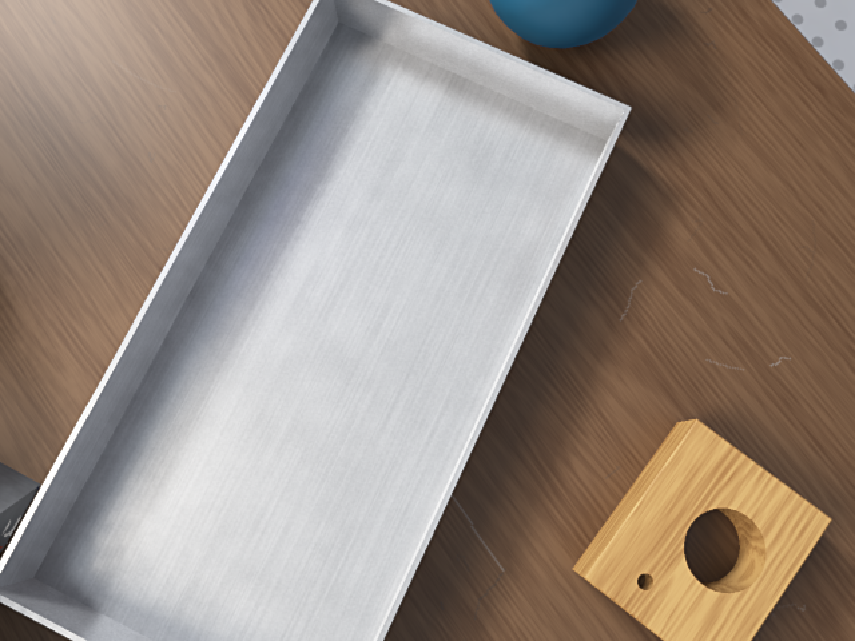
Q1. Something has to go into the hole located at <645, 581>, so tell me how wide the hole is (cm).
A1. 0.5cm

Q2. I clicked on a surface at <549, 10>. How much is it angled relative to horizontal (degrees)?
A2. 67 degrees

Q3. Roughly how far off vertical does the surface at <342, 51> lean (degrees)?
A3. 90 degrees

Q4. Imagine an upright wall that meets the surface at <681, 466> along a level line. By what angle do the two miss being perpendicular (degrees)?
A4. 0 degrees

